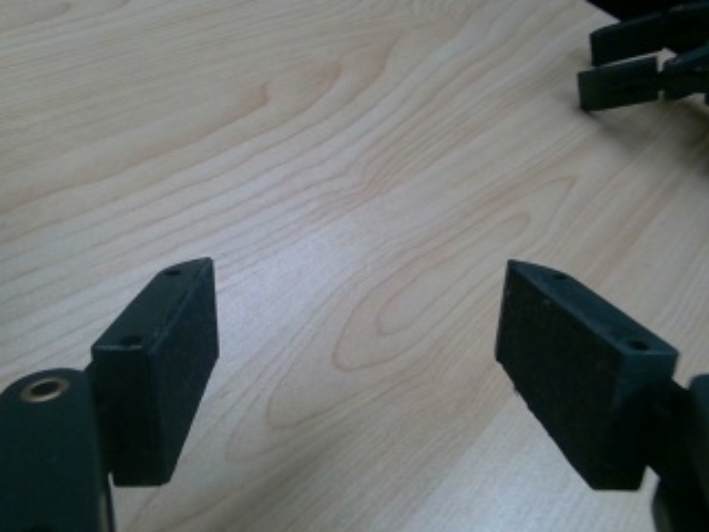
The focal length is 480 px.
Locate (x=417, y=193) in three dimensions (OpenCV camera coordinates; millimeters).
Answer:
(28, -32, 219)

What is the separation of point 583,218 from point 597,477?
0.630 feet

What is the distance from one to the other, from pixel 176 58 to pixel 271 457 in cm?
19.0

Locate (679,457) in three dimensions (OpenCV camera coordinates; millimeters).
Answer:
(43, 25, 67)

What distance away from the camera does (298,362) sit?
0.155 meters

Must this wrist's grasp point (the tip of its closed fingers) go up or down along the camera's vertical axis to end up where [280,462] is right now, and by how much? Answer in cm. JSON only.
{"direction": "down", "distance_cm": 4.8}

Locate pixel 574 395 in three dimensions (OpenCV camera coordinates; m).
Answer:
(0.035, 0.021, 0.079)

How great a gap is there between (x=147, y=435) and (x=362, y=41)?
0.269 meters

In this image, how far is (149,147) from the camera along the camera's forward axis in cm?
18.8

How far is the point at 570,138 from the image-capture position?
0.930ft

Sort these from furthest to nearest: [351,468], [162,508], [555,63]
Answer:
[555,63] → [351,468] → [162,508]

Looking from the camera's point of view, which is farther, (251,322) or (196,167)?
(196,167)

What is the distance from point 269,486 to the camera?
0.431ft

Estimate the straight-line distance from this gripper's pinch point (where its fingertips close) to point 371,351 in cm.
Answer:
5.6

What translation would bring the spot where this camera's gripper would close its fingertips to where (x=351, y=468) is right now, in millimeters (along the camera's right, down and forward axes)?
(-1, 52, 27)

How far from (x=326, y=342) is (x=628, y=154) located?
230mm

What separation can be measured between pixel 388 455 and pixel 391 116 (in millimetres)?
167

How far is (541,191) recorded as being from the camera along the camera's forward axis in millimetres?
246

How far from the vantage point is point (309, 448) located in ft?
0.460

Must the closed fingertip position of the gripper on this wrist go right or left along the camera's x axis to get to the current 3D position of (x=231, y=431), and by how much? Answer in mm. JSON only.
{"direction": "left", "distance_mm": 35}

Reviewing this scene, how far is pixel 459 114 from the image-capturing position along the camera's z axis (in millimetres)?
266

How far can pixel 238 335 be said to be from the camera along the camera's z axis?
0.153 metres

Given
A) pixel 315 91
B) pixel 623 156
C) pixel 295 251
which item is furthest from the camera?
pixel 623 156

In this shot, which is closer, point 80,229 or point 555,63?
point 80,229

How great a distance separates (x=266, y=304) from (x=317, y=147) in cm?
8.7

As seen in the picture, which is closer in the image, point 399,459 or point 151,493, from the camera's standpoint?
point 151,493

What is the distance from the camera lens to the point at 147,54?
22.2 cm
